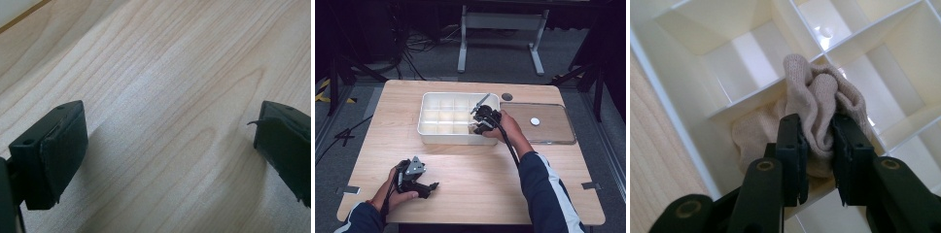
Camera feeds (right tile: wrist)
lens-to-point at (887, 34) distance: 13.8 cm
greater camera distance (the point at (659, 104), the point at (750, 124)): the point at (659, 104)
the point at (731, 125) depth from viewpoint: 12.6 cm
viewer distance to the point at (653, 58): 7.9 cm
the point at (935, 31) camera depth: 11.1 cm
distance camera to the point at (657, 174): 14.6 cm
